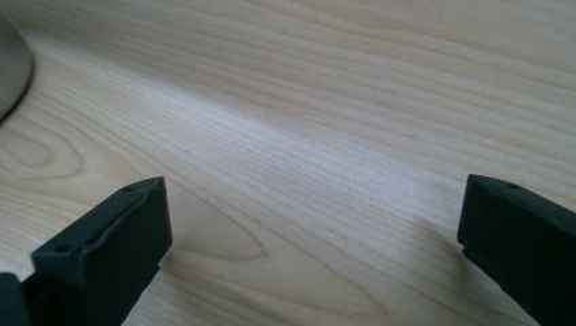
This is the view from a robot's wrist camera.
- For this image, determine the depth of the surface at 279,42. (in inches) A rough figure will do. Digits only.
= 6
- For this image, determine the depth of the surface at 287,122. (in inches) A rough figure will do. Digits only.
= 5
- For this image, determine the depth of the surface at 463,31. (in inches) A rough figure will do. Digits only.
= 6
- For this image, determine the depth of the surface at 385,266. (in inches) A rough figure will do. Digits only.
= 4
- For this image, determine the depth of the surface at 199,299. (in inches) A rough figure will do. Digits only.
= 4
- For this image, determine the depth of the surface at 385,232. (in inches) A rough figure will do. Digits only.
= 4
